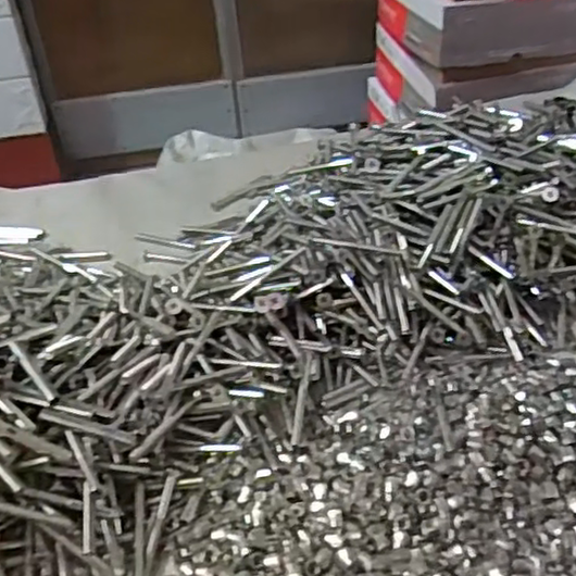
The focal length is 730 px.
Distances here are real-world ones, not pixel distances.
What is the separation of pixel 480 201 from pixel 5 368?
40.0cm

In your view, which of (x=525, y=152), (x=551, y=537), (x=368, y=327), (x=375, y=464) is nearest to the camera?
(x=551, y=537)

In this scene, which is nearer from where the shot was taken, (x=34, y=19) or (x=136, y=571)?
(x=136, y=571)

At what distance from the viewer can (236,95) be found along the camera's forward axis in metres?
1.71

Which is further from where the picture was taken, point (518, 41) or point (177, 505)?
point (518, 41)

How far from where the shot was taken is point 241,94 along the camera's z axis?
5.625 ft

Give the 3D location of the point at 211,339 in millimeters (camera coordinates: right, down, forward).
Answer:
(-62, 41, 592)

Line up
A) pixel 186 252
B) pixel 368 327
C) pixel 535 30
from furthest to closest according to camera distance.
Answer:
pixel 535 30 → pixel 186 252 → pixel 368 327

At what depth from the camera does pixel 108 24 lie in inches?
62.49

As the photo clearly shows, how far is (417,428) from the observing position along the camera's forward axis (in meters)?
0.53

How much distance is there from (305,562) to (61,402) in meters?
0.20

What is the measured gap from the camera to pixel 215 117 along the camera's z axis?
173.6 cm

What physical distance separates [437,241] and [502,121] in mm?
207

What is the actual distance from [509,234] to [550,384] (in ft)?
0.46

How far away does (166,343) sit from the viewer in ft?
1.92

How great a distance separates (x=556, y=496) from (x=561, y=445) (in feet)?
0.13

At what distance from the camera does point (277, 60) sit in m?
1.69

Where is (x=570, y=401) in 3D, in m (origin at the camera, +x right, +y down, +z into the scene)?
(0.209, 0.084, 0.534)

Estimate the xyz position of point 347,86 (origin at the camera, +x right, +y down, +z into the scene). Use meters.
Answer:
(0.139, -0.475, 1.683)

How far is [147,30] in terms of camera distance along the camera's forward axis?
1614 mm

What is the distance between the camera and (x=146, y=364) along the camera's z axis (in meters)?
0.56

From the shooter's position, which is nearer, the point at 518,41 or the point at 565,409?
the point at 565,409

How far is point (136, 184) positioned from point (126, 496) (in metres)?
0.43
